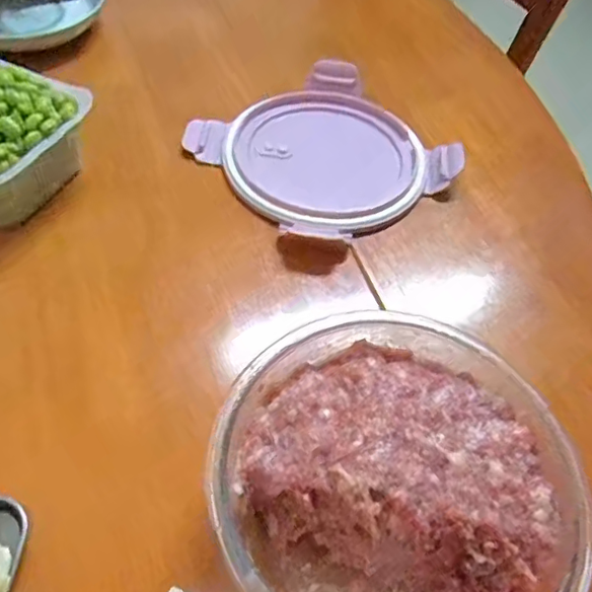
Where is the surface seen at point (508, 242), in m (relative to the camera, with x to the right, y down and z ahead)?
(0.157, -0.039, 0.424)

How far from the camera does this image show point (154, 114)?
0.484 meters

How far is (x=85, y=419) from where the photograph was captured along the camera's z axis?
324 mm

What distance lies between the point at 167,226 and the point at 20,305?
0.113m

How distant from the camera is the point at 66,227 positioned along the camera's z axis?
40.7 centimetres

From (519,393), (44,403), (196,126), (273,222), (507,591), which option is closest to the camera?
(507,591)

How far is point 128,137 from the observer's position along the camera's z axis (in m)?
0.466

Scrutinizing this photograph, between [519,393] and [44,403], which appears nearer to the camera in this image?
[519,393]

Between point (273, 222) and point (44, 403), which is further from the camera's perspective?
point (273, 222)

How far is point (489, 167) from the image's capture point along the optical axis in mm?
458

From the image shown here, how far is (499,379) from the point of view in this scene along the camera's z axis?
29.1cm

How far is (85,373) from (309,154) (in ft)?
0.814

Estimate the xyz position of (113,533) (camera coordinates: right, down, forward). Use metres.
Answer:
(-0.094, 0.122, 0.296)

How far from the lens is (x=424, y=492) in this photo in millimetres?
255

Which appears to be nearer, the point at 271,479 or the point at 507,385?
the point at 271,479

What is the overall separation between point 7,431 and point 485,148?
0.402 meters

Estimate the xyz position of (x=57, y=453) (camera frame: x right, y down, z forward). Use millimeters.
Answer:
(-130, 86, 311)

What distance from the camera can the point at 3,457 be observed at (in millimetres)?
307

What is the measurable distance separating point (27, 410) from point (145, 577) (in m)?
0.115

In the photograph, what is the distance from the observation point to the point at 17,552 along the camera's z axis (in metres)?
0.271

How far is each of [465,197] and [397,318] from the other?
186 mm

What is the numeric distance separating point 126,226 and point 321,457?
0.236 metres

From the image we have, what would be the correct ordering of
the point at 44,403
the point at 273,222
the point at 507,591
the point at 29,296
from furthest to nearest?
the point at 273,222
the point at 29,296
the point at 44,403
the point at 507,591
